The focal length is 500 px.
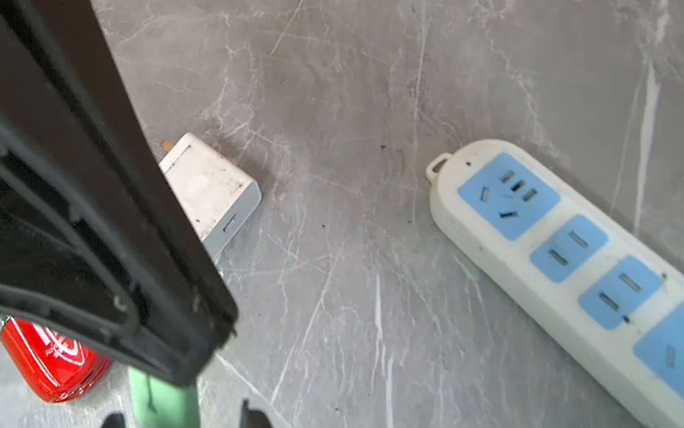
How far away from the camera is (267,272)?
1.001 ft

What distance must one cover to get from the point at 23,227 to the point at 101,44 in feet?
0.139

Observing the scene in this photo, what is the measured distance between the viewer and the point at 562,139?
0.332m

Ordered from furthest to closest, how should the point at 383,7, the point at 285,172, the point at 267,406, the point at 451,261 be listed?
the point at 383,7, the point at 285,172, the point at 451,261, the point at 267,406

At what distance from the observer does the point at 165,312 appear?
81 mm

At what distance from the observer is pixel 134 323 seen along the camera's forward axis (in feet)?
0.275

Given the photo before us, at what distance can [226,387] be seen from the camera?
281 millimetres

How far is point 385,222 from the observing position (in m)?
0.315

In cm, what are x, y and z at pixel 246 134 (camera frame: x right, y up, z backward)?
(-6.6, 5.0, -33.8)

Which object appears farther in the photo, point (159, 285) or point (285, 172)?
point (285, 172)

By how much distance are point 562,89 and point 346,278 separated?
16.6 cm

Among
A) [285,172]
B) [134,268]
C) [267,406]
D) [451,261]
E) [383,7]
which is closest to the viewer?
[134,268]

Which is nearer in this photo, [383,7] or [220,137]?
[220,137]

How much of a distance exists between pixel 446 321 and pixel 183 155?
0.167 metres

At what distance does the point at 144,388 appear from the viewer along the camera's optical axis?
0.096 m

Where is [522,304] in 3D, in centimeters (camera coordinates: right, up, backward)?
(8.1, -3.9, -29.0)

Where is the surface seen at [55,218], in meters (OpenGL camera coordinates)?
(-0.048, -0.001, -0.075)

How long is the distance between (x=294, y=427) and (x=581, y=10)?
0.961 feet

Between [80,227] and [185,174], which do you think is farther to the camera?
[185,174]

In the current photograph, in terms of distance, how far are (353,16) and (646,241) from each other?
8.07 inches

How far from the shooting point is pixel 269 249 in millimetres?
310

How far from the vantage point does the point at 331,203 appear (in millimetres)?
319

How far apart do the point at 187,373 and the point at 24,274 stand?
3.8 cm
